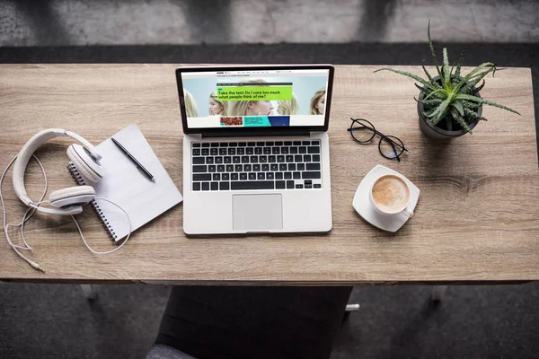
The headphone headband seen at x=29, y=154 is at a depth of 168.2 centimeters.
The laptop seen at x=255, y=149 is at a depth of 168.4 centimeters.
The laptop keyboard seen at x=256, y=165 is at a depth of 167.8 centimeters.
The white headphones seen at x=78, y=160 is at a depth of 162.3 centimeters.
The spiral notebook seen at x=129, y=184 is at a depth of 168.4 centimeters.
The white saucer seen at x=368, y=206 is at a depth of 166.6 centimeters.
